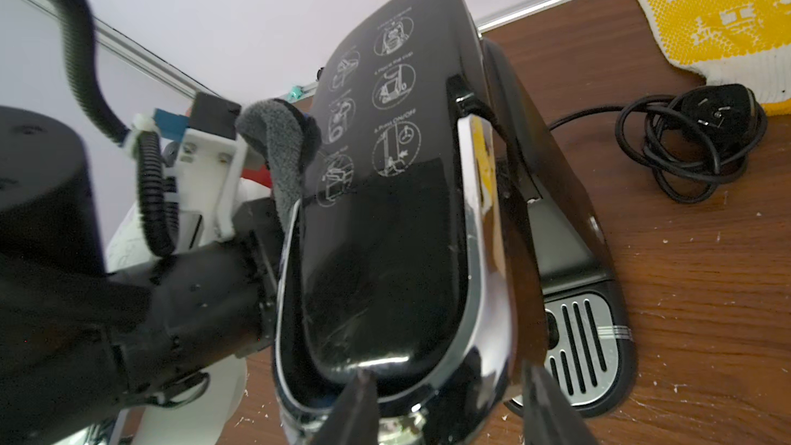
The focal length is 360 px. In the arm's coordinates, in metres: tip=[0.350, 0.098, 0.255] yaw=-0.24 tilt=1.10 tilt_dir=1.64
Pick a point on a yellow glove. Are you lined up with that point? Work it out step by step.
Yellow glove: pixel (737, 26)
Going straight down, the gripper lands at: (438, 391)
Offset right in the image ~ 0.173 m
Offset up in the image ~ 0.274 m
Image right, in the arm's axes = (cos(yaw), sin(yaw)) = (cos(-0.24), sin(-0.24)) = (0.971, -0.238)
Image up, in the arm's axes = (-sin(yaw), cos(yaw)) = (0.238, 0.971)
Move = offset right * image right + offset up * image up = 0.173 * (0.971, -0.238) + 0.274 * (0.238, 0.971) = (0.233, 0.225) m
New position = tip + move = (0.350, 0.098) + (0.233, 0.225) = (0.583, 0.323) m
Length of the move = sqrt(0.233**2 + 0.225**2) = 0.324 m
Lined up (within 0.02 m)? 0.324 >= 0.02, so no
